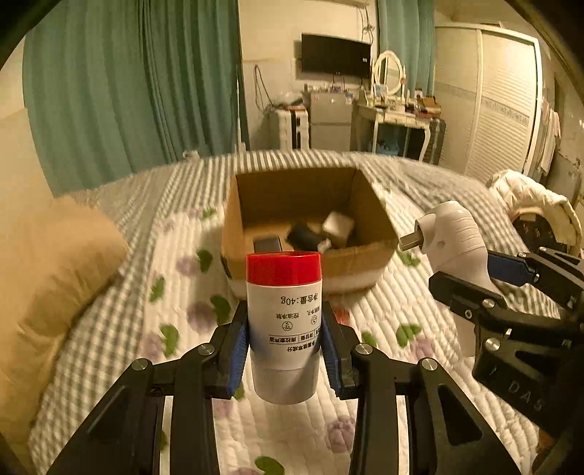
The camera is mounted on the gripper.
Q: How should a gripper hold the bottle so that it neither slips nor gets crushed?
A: Grip it evenly on both sides of its body, firmly enough to hold it but without squeezing hard.
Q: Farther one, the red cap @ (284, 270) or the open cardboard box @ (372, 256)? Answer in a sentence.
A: Seen from the camera, of the red cap @ (284, 270) and the open cardboard box @ (372, 256) the further one is the open cardboard box.
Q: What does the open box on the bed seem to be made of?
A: It seems to be made of cardboard.
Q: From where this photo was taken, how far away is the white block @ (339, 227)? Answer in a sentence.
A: The scene depth at the white block @ (339, 227) is 38.0cm.
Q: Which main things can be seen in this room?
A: A bed, an open box, a bottle, curtains, a wardrobe, a mirror, a screen and black robot grippers are in view.
